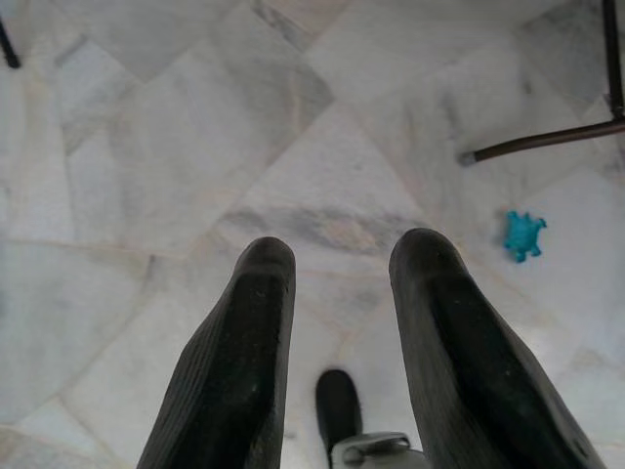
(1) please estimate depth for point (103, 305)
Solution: 68.9 centimetres
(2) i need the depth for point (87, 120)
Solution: 81.2 centimetres
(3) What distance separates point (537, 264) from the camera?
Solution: 69.2 centimetres
